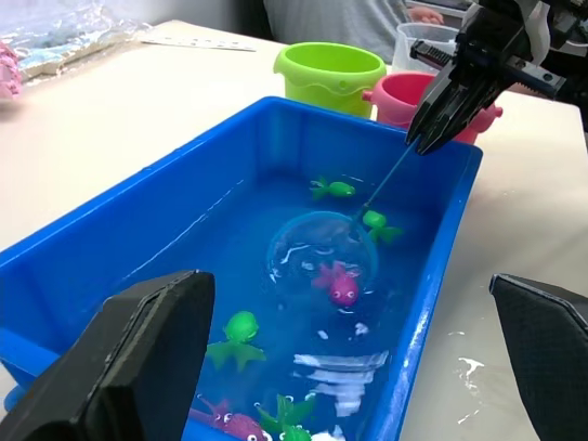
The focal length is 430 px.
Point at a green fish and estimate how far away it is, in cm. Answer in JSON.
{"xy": [341, 190], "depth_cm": 38.2}
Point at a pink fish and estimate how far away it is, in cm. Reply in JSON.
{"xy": [339, 281], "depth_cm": 26.9}
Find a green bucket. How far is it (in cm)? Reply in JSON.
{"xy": [327, 75], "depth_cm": 41.6}
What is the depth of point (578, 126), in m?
0.61
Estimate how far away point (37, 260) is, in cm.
20.4
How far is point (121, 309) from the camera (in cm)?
6.8
